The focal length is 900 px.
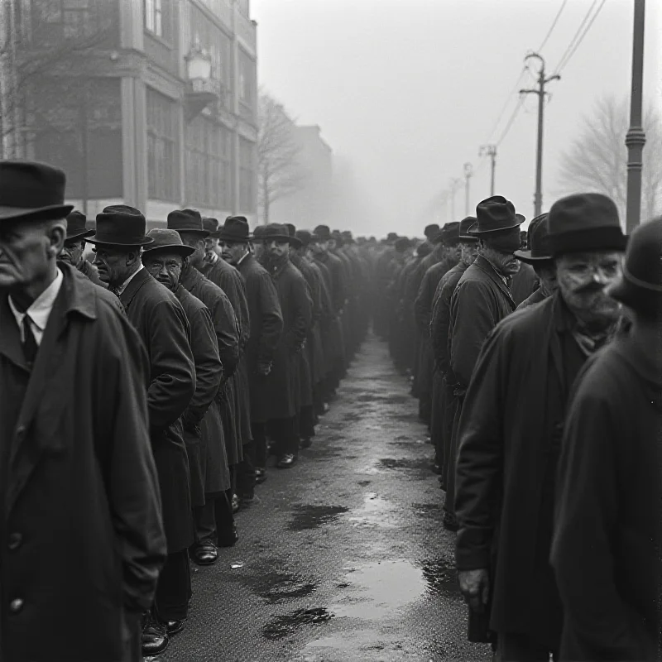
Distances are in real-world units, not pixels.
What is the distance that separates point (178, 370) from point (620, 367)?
115 inches

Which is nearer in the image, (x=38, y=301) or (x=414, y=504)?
(x=38, y=301)

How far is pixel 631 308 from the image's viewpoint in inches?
94.1

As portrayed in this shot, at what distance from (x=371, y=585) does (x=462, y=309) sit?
194cm

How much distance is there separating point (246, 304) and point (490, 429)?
5.11m

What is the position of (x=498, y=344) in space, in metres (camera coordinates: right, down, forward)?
(0.60, 0.05, 3.23)

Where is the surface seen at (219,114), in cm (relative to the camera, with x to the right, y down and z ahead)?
(-512, -995, 4119)

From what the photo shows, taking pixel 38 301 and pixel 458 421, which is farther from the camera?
pixel 458 421

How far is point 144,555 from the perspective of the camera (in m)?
2.83

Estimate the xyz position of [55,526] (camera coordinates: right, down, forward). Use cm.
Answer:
(-84, 60, 274)

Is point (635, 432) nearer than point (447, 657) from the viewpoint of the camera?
Yes

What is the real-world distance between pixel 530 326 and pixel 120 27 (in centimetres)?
2827

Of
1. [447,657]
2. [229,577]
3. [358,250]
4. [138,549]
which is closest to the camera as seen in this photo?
[138,549]

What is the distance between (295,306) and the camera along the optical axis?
391 inches

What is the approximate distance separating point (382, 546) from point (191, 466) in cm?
176

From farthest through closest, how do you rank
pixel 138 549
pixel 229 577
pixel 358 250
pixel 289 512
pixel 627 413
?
pixel 358 250
pixel 289 512
pixel 229 577
pixel 138 549
pixel 627 413

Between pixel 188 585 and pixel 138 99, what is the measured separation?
26.7 m

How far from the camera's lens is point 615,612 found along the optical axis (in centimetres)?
235

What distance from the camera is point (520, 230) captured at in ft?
20.6

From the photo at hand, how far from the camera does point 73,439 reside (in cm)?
277

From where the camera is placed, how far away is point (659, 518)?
2361 mm

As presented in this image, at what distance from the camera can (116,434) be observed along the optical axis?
113 inches

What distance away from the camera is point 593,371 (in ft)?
7.92
